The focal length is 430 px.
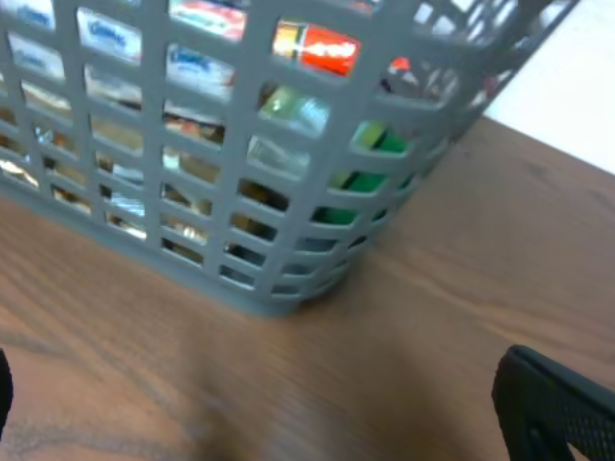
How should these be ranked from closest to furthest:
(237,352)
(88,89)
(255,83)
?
(255,83) → (88,89) → (237,352)

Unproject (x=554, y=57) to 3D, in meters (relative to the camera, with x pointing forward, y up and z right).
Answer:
(0.531, 0.201, 0.285)

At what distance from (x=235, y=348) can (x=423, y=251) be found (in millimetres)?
187

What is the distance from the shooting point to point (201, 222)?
0.22 meters

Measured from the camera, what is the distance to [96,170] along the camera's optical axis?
213 mm

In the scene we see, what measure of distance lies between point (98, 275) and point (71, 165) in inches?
3.19

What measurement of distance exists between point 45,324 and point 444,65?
241 millimetres

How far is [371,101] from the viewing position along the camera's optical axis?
0.14m

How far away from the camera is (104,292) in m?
0.26

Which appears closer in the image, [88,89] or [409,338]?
[88,89]

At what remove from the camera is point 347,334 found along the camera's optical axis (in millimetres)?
296

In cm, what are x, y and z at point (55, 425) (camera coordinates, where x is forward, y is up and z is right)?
(20.4, -9.9, -12.7)

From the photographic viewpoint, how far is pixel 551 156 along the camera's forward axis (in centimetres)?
56.6

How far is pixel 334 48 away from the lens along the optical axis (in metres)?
0.30

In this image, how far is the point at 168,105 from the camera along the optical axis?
0.17 m

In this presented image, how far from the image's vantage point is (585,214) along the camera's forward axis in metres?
0.49

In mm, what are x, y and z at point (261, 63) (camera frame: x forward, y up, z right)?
(138, 54, -15)

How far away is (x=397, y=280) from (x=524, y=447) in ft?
0.83

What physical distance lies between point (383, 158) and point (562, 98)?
49.8 cm

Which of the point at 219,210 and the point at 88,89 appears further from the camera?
the point at 219,210

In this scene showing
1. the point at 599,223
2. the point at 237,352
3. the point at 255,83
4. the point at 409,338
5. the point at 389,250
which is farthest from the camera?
the point at 599,223

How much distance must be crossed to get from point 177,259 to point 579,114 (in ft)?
1.73

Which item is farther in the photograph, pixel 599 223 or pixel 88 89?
pixel 599 223
